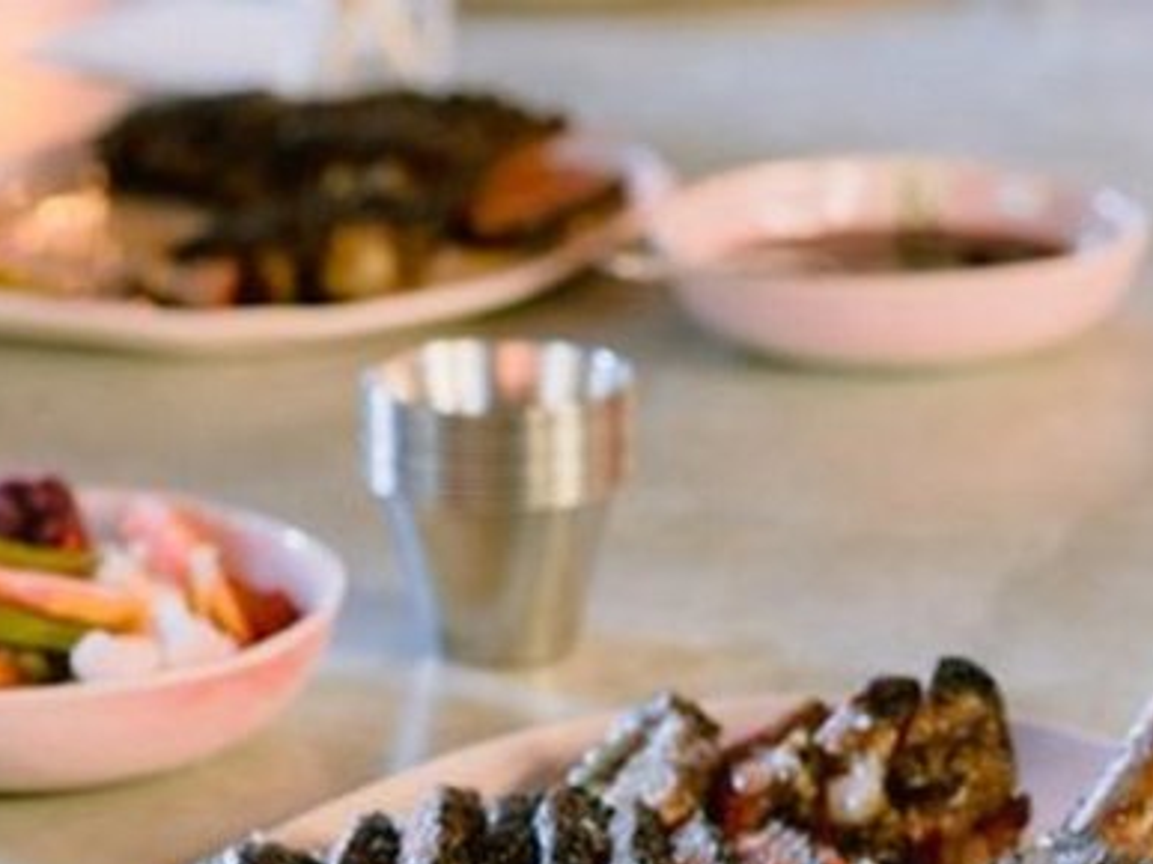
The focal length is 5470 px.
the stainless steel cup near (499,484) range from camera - 1.55m.
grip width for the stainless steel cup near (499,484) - 0.07m.
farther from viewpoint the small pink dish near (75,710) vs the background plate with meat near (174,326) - The background plate with meat.
